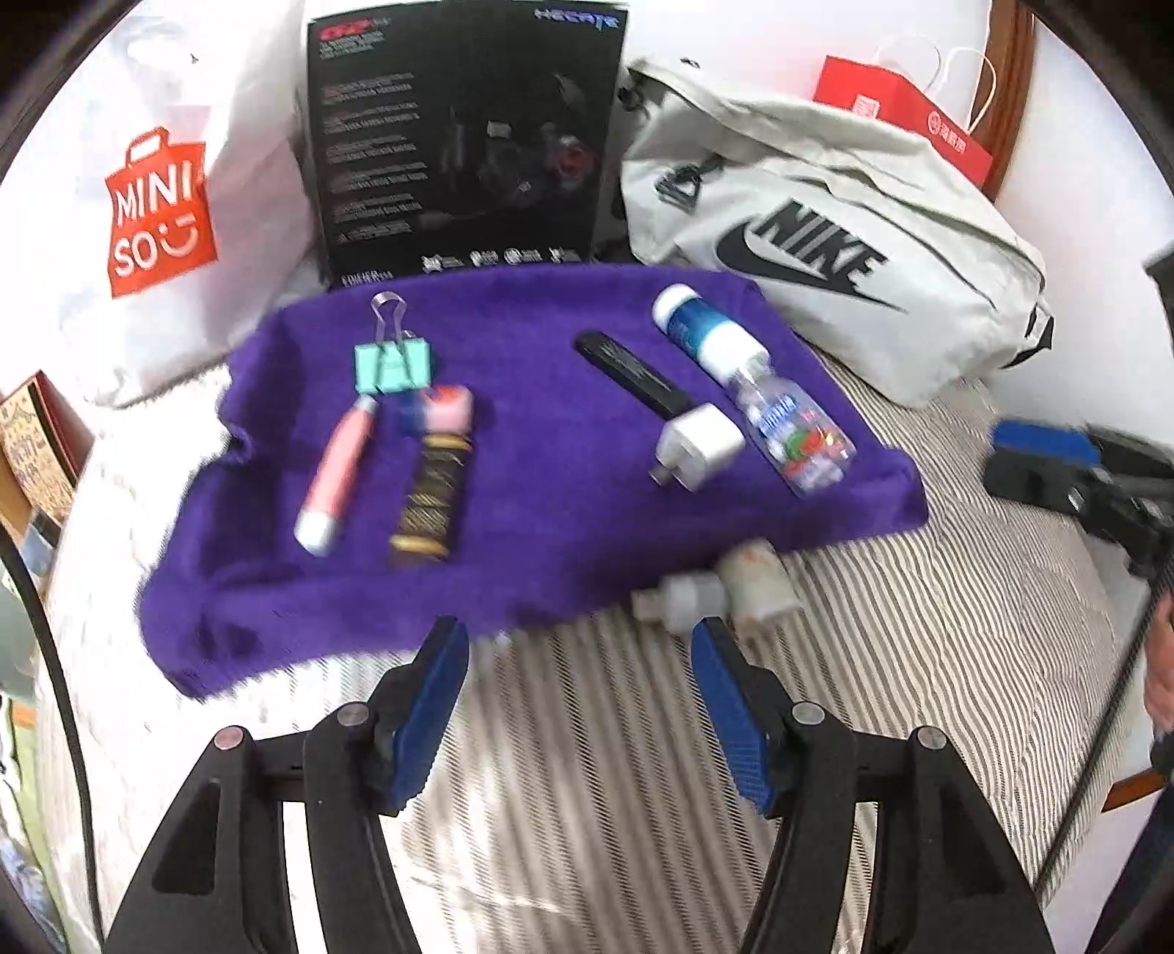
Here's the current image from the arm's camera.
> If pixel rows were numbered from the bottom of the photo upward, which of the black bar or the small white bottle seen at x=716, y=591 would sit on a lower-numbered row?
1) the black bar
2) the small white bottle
2)
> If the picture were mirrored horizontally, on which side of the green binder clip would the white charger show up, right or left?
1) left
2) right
1)
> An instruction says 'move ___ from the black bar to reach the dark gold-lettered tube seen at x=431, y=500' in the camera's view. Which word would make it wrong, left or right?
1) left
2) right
2)
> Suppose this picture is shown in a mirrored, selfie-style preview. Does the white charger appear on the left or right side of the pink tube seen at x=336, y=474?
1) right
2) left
2)
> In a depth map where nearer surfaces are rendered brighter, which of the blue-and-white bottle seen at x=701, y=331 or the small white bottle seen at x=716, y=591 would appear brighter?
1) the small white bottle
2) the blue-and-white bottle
1)
